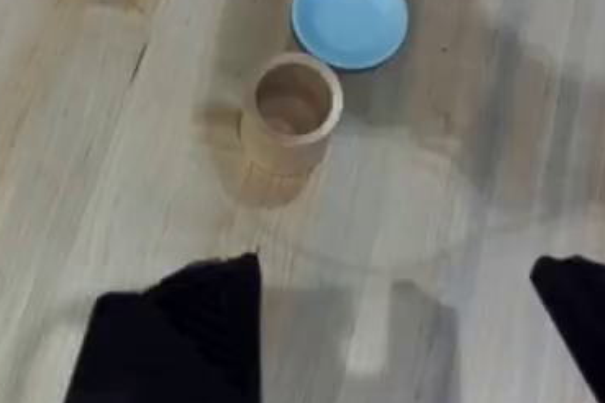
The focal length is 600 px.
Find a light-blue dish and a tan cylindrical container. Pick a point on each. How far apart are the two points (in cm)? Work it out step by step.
Light-blue dish: at (350, 4), depth ≈ 41.1 cm
Tan cylindrical container: at (294, 102), depth ≈ 38.0 cm
Difference across the image ≈ 8.4 cm
Depth difference = 41.1 - 38.0 = 3.1 cm
Straight-line distance = √(difference across the image² + depth difference²) = √(8.4² + 3.1²) = 9.0 cm
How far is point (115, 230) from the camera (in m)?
0.373
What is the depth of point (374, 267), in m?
0.379
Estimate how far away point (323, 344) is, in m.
0.367
